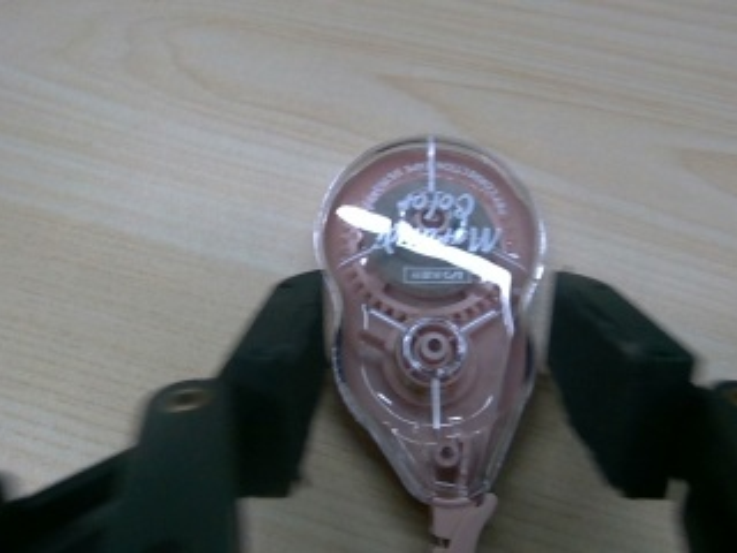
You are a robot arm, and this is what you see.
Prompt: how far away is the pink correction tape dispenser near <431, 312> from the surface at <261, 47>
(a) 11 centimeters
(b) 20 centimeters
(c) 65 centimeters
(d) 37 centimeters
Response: a

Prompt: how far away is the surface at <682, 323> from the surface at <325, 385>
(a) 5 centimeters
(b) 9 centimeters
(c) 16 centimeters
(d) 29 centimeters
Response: b

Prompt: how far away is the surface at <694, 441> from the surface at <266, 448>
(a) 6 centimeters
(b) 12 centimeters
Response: a

